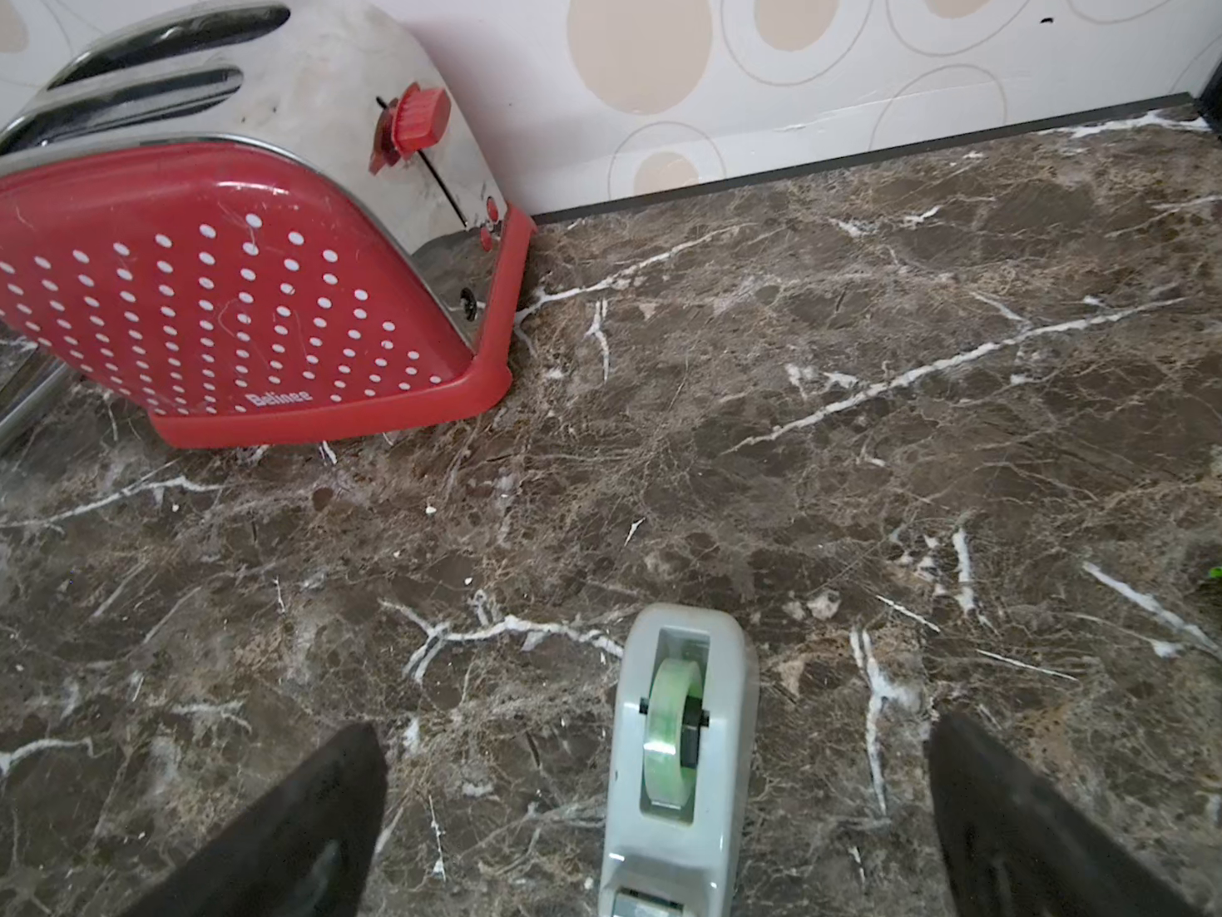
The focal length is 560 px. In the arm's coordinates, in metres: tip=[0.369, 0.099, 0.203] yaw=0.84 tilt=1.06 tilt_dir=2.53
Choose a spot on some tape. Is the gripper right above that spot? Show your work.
Tape: pixel (683, 764)
Going straight down, the gripper lands at: (740, 792)
Gap right in the picture ~ -0.021 m
Gap up in the picture ~ 0.008 m
Picture right, in the arm's axes = (cos(yaw), sin(yaw)) = (cos(0.84), sin(0.84)) = (0.667, 0.745)
Picture up, in the arm's axes = (-sin(yaw), cos(yaw)) = (-0.745, 0.667)
Move = gap right * picture right + gap up * picture up = -0.021 * (0.667, 0.745) + 0.008 * (-0.745, 0.667) = (-0.020, -0.010) m
Goal = tip + move = (0.369, 0.099) + (-0.020, -0.010) = (0.349, 0.089) m
Length of the move = sqrt((-0.020)**2 + (-0.010)**2) = 0.022 m
Lined up (within 0.02 m)? 0.022 >= 0.02, so no
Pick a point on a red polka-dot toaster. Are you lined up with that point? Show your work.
Red polka-dot toaster: pixel (205, 296)
Going straight down, the gripper lands at: (740, 792)
Gap right in the picture ~ -0.250 m
Gap up in the picture ~ 0.199 m
Picture right, in the arm's axes = (cos(yaw), sin(yaw)) = (cos(0.84), sin(0.84)) = (0.667, 0.745)
Picture up, in the arm's axes = (-sin(yaw), cos(yaw)) = (-0.745, 0.667)
Move = gap right * picture right + gap up * picture up = -0.250 * (0.667, 0.745) + 0.199 * (-0.745, 0.667) = (-0.315, -0.054) m
Goal = tip + move = (0.369, 0.099) + (-0.315, -0.054) = (0.054, 0.045) m
Length of the move = sqrt((-0.315)**2 + (-0.054)**2) = 0.320 m
Lined up (within 0.02 m)? 0.320 >= 0.02, so no
